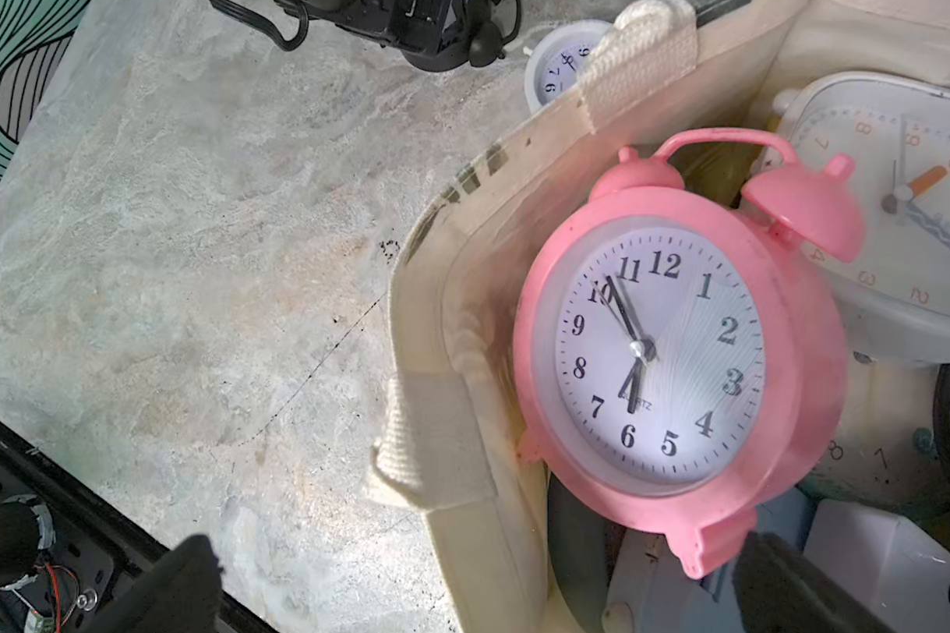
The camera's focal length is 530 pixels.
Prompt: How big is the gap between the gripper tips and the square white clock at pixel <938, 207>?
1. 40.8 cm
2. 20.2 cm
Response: 2

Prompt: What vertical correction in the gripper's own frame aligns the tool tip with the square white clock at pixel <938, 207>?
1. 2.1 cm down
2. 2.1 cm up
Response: 2

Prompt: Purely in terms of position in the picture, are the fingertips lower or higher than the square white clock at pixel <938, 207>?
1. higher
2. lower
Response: 2

